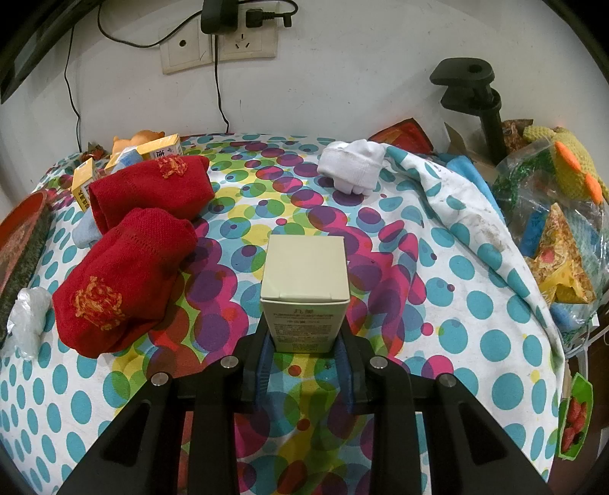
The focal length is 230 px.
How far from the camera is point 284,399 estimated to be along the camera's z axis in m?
0.10

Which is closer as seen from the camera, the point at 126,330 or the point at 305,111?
the point at 126,330

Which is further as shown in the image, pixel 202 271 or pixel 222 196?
pixel 222 196

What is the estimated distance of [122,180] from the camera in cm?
11.7

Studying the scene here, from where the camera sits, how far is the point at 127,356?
0.351 ft

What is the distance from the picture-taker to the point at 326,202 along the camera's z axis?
20.2 cm

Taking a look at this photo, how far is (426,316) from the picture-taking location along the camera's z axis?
134 millimetres

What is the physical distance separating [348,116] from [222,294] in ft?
0.91

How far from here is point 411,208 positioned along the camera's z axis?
0.18 m

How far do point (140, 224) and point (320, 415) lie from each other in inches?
5.71

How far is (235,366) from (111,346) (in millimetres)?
102

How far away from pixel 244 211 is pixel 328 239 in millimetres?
124

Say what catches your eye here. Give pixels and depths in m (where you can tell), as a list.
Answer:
- plastic bag (560,243)
- orange toy (140,138): 0.231 m
- knitted toy (563,167)
- cream box (305,286): 0.075 m
- dotted cloth (475,304): 0.136 m
- black clamp (472,99): 0.168 m

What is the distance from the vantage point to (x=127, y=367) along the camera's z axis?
103 millimetres

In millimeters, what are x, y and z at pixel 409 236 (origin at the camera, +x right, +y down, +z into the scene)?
(75, -15, 154)

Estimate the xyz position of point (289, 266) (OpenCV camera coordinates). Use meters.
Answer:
(-0.005, 0.003, 0.079)

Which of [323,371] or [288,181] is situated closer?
[323,371]

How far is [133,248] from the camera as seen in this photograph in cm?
10.4
